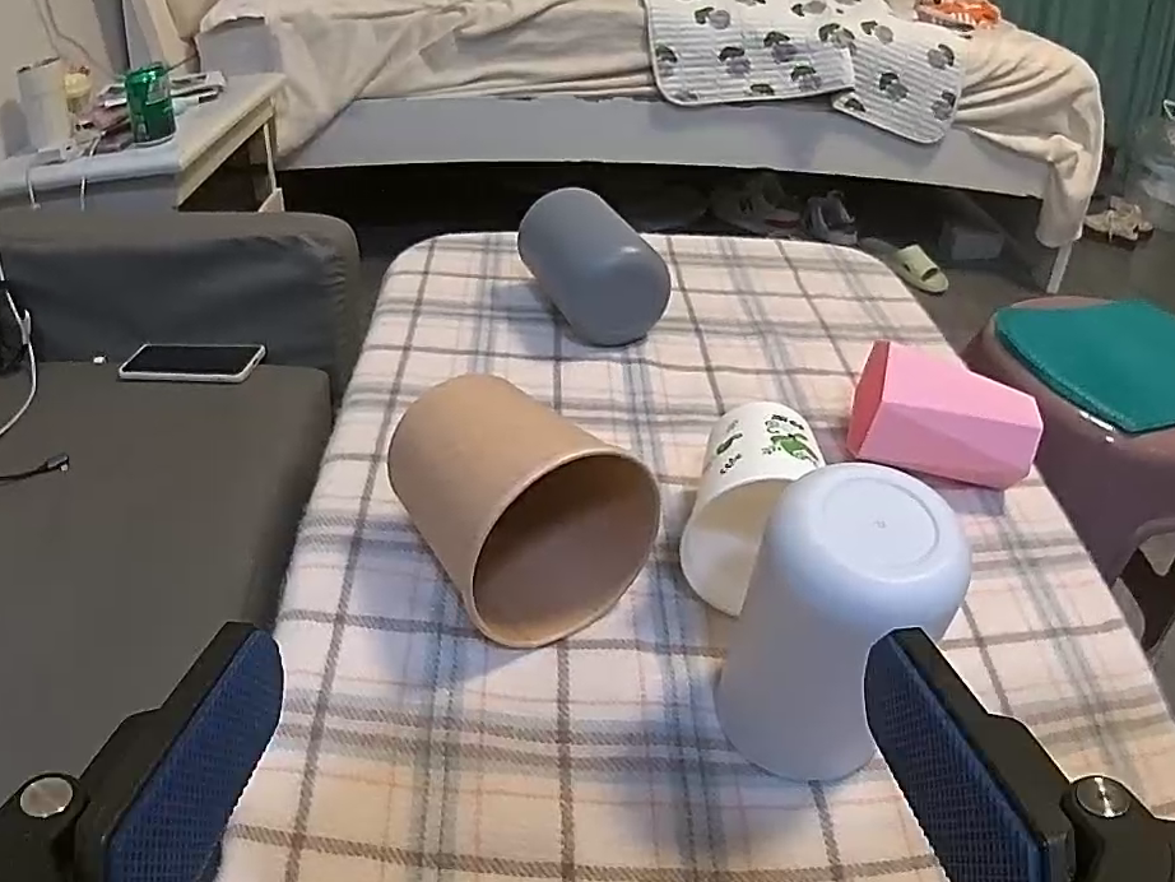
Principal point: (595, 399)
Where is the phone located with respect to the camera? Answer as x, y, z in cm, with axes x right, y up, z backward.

-42.2, 6.3, -80.2

